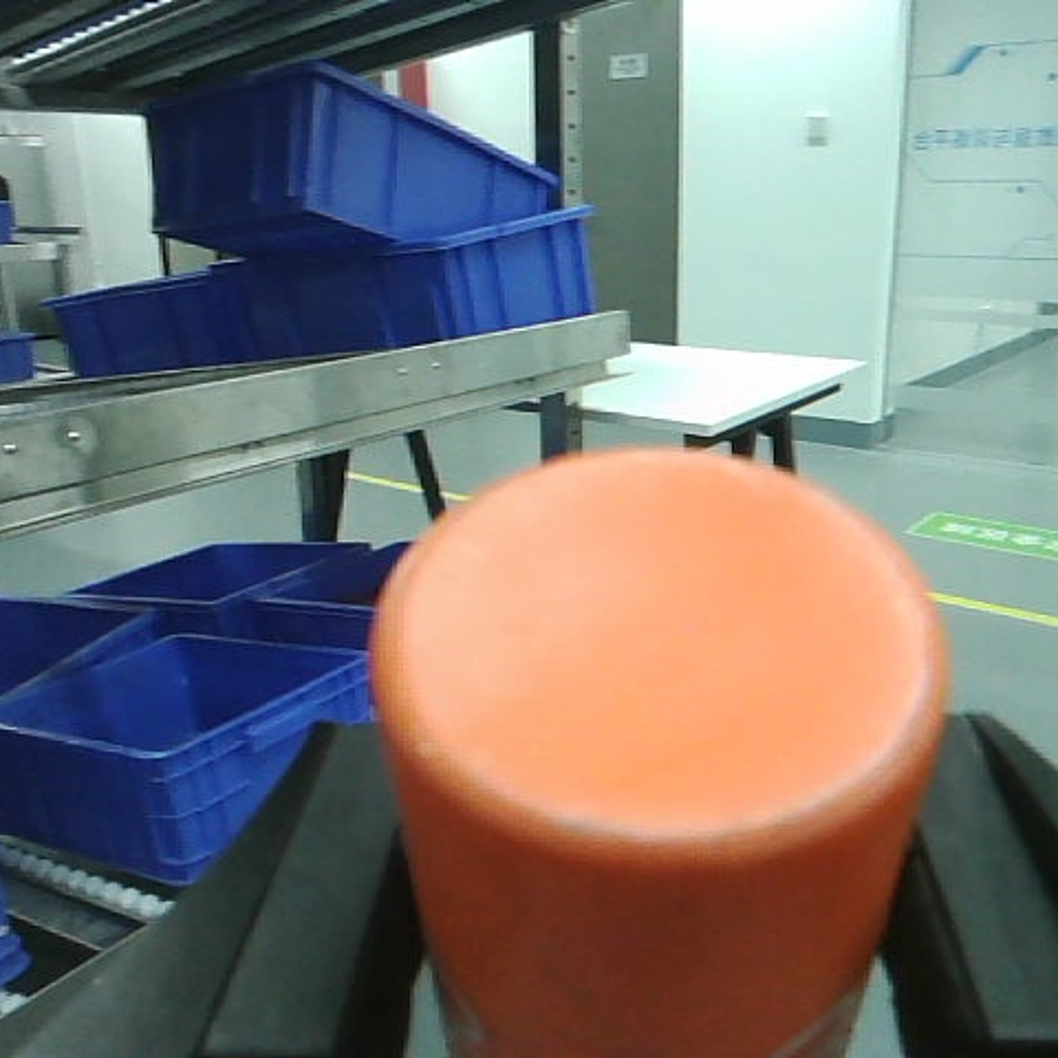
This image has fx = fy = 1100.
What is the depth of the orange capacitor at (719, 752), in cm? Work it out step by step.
True size ~ 3.8 cm
Edge pixels: (389, 752), (935, 752)
Size in pixels = 935 - 389 = 546 px
Depth = focal length * true size / size in pixels = 1100 * 3.8 / 546 = 7.7 cm
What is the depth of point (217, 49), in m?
1.381
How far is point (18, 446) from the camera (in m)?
0.848
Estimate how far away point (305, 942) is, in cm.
8.1
